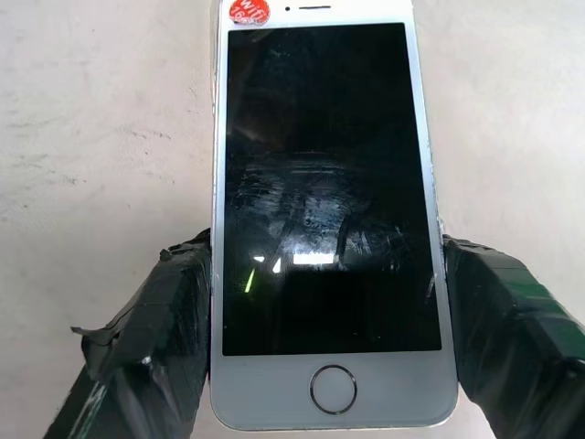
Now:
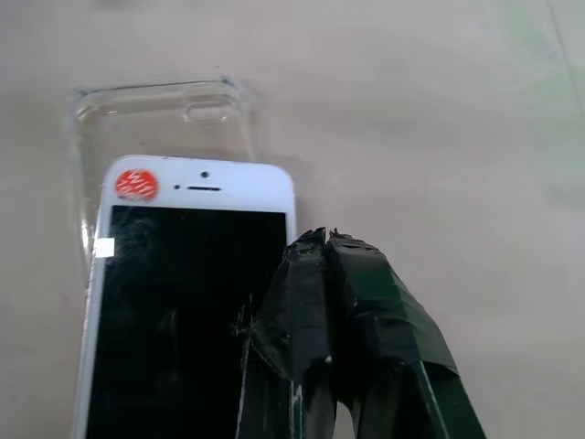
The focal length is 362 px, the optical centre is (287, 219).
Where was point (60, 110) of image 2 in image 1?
out of view
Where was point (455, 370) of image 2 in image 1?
on the gripper
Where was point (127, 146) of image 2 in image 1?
out of view
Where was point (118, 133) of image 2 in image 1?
out of view
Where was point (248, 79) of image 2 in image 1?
out of view
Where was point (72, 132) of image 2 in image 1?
out of view
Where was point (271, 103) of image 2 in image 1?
out of view
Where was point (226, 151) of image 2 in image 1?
out of view
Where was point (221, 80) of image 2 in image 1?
out of view
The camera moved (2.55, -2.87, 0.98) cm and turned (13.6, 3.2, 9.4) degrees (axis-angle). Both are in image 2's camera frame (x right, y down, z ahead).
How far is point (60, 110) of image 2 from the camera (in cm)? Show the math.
In image 1: out of view, so can't triangulate
Depth by eye ≈ 12.1 cm
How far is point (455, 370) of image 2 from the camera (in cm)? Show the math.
In image 1: it moves with the camera, so can't triangulate
Depth by eye ≈ 5.8 cm
